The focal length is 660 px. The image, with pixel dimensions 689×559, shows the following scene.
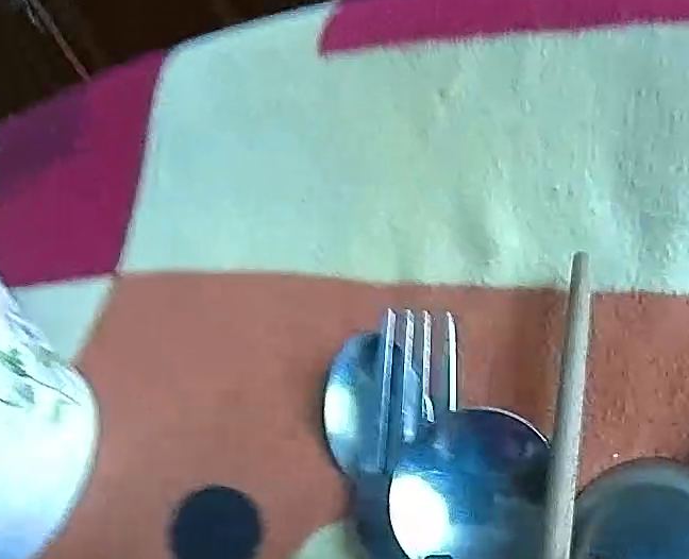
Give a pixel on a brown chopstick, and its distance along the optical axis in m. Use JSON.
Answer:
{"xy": [567, 424], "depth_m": 0.136}

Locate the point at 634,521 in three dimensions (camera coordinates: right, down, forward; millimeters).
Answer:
(61, 51, 123)

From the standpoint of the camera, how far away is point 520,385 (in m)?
0.163

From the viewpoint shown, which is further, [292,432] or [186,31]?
[186,31]

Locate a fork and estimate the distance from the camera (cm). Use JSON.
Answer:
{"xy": [418, 371], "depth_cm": 16.6}

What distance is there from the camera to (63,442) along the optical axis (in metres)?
0.215

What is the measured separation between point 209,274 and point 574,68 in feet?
0.493

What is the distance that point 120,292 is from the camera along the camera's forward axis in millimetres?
279

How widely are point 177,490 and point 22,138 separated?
0.294m

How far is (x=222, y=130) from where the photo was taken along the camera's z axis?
264 mm

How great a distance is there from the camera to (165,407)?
221 millimetres

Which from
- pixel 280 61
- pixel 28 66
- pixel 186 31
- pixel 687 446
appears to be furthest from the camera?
pixel 28 66

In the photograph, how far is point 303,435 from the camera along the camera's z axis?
0.185 meters

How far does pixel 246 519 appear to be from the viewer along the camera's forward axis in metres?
0.176

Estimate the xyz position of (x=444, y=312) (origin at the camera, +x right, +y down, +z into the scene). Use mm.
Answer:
(29, 10, 188)

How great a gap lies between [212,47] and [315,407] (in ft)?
0.573

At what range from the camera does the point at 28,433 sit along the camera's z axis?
200 mm

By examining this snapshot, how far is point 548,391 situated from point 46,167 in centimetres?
31.7

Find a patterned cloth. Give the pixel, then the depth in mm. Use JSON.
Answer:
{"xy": [609, 137], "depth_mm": 177}

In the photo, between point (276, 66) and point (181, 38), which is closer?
point (276, 66)
